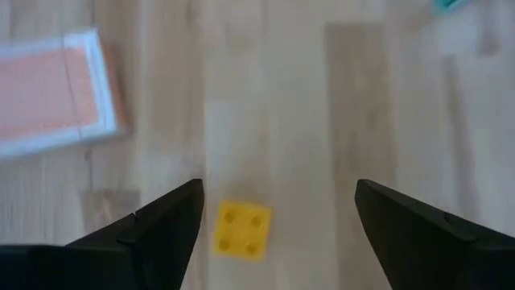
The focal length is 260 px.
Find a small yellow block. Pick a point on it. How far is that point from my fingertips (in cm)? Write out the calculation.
Where the fingertips would meet: pixel (283, 193), depth ≈ 11.0 cm
Small yellow block: pixel (242, 229), depth ≈ 15.6 cm
Ahead = object depth - fingertip depth = 15.6 - 11.0 = 4.6 cm
Right of the fingertips ≈ -2.0 cm
Down from the fingertips ≈ 3.0 cm
Distance = √(ahead² + right² + down²) = √(4.6² + (-2.0)² + 3.0²) = 5.8 cm
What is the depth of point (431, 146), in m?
0.188
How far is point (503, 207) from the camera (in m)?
0.187
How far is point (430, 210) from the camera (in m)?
0.075
